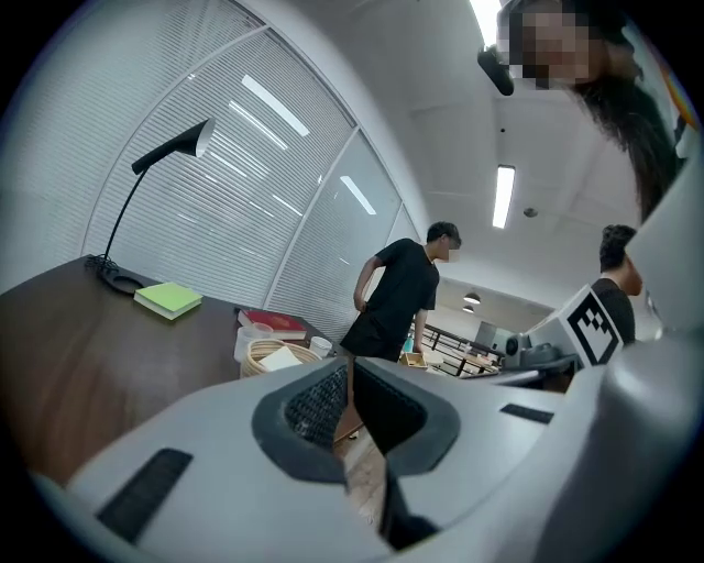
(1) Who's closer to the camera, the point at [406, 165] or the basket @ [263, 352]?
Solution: The basket @ [263, 352]
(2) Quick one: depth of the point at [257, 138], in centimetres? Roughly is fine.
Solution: 68 centimetres
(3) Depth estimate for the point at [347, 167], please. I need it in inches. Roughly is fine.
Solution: 48 inches
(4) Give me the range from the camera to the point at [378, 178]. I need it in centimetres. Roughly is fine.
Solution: 155 centimetres
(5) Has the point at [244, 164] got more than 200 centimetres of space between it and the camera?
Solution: No
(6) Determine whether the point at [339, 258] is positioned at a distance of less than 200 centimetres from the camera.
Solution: Yes
